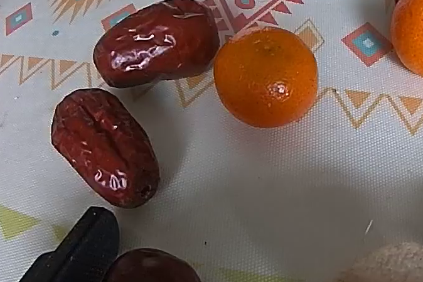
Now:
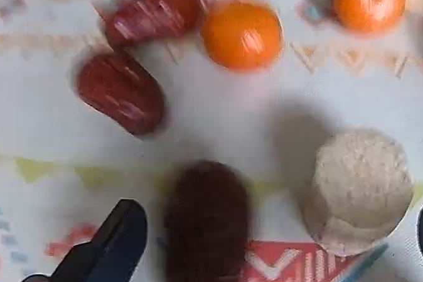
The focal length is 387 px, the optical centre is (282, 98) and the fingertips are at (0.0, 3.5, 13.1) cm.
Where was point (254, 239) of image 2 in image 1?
out of view
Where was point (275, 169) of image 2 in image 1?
[290, 260]
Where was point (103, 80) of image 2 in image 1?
[80, 132]
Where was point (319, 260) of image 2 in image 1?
out of view
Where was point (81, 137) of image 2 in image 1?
[63, 192]
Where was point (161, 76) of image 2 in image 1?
[159, 126]
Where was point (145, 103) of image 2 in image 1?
[128, 166]
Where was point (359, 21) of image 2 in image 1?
out of view
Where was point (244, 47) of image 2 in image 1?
[262, 95]
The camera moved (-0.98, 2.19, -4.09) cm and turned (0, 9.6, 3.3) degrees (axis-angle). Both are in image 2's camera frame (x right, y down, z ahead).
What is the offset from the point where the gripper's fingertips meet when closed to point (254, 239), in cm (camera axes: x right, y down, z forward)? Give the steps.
Match in image 1: out of view, so can't triangulate
Depth by eye ≈ 13.1 cm
Right of the camera ≈ -1.0 cm
Down from the camera ≈ 5.0 cm
Offset = (right, down, depth) - fingertips = (-1.0, 5.0, 13.1) - (0.0, 3.5, 13.1) = (-1.0, 1.5, 0.0) cm
Between the fingers? maybe
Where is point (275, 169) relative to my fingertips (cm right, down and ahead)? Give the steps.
Match in image 1: (290, 260)
Lens distortion: too large to triangulate
Depth by eye ≈ 14.8 cm
Right of the camera = (x - centre x) * depth / focal length = (275 - 282) * 14.8 / 387 = -0.3 cm
Down from the camera = (y - centre y) * depth / focal length = (169 - 98) * 14.8 / 387 = 2.7 cm
Offset = (right, down, depth) - fingertips = (-0.3, 2.7, 14.8) - (0.0, 3.5, 13.1) = (-0.3, -0.8, 1.7) cm
Between the fingers? no
